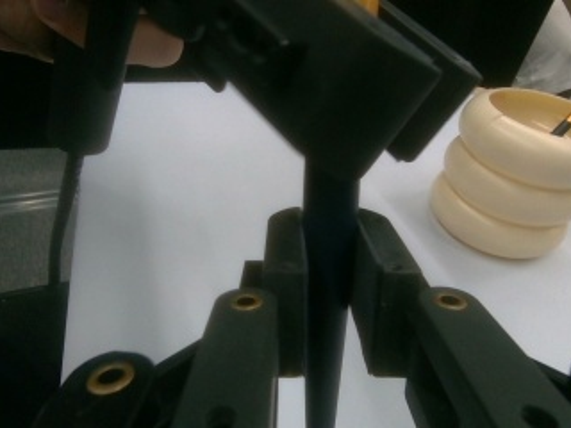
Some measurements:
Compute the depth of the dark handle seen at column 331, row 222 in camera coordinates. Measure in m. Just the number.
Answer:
0.078
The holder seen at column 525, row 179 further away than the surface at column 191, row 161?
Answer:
no
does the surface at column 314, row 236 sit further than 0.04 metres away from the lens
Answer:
yes
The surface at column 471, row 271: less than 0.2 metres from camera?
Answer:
no
